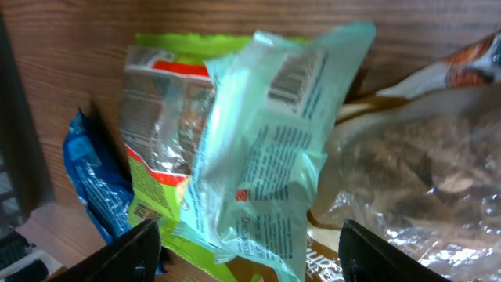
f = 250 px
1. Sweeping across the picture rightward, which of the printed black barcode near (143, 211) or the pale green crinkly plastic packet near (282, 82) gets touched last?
the pale green crinkly plastic packet
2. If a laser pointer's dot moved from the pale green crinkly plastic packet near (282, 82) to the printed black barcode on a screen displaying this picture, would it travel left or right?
left
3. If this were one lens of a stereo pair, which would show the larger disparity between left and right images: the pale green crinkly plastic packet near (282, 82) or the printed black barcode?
the pale green crinkly plastic packet
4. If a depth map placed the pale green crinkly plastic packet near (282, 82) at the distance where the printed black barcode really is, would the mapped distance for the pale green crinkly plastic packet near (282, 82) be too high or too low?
too high
